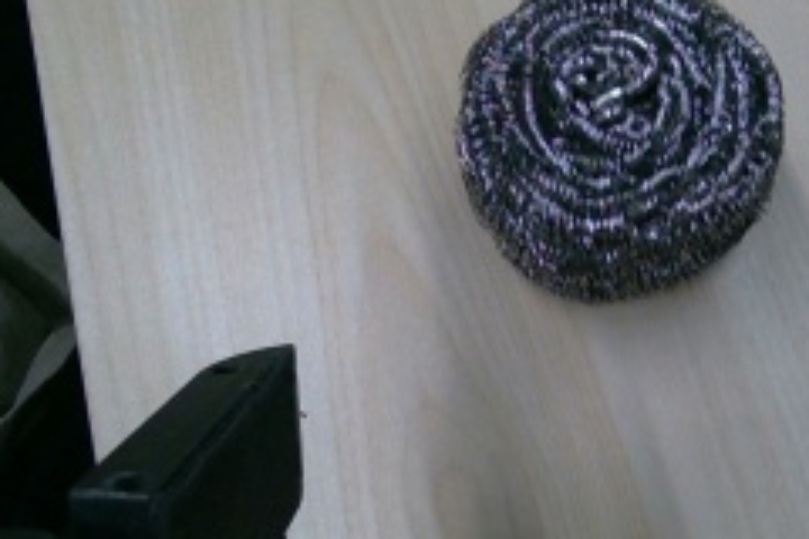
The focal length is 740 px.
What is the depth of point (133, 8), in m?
0.18
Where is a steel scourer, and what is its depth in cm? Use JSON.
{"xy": [621, 129], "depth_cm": 12.0}
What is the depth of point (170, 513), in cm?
6.4
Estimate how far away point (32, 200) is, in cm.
27.1
